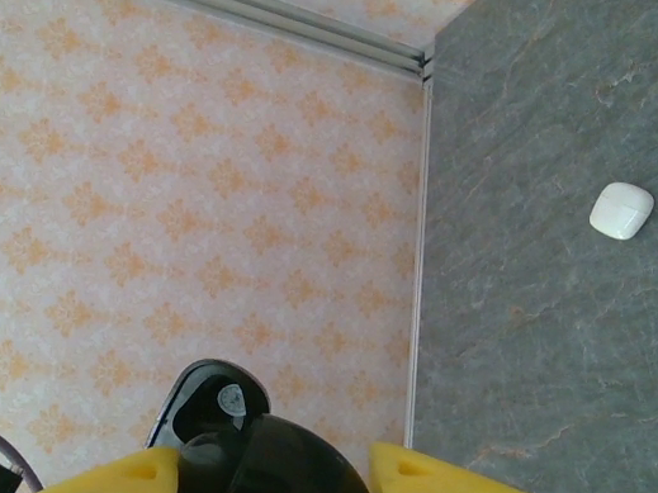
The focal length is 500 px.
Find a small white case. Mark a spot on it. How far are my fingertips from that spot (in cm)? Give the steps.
Where the fingertips would meet: at (282, 468), depth: about 9.3 cm
Small white case: at (623, 207), depth: about 42.2 cm
Ahead = object depth - fingertip depth = 42.2 - 9.3 = 32.9 cm
Right of the fingertips: about 29.4 cm
Down from the fingertips: about -10.0 cm
Total distance = sqrt(ahead^2 + right^2 + down^2) = sqrt(32.9^2 + 29.4^2 + (-10.0)^2) = 45.2 cm
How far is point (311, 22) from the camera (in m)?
0.76
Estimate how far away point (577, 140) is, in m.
0.49
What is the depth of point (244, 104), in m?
0.74
